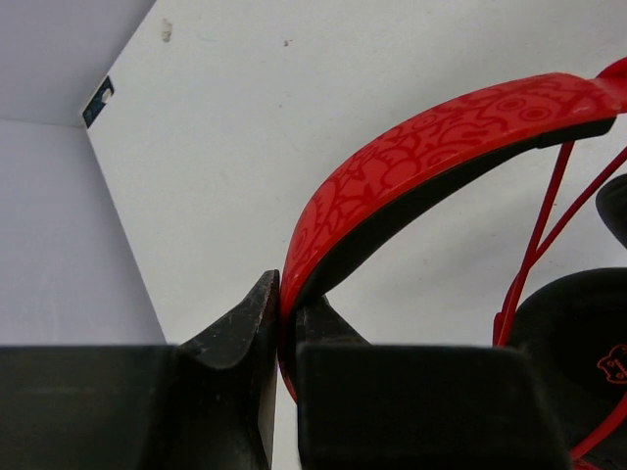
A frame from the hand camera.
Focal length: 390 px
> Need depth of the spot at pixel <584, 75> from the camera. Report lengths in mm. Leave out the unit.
291
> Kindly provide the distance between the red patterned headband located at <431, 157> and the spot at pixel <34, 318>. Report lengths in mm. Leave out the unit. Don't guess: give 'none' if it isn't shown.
621
